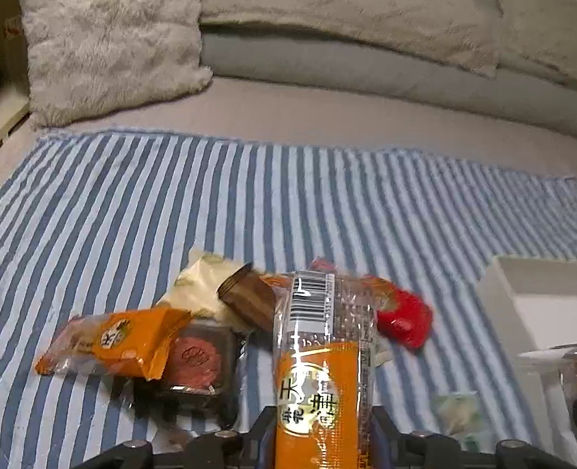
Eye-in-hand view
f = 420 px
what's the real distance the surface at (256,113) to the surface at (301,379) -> Approximately 675 millimeters
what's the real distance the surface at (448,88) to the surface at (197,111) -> Approximately 576 millimeters
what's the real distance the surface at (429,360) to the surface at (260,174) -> Approximately 320 millimeters
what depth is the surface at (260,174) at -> Approximately 544 millimeters
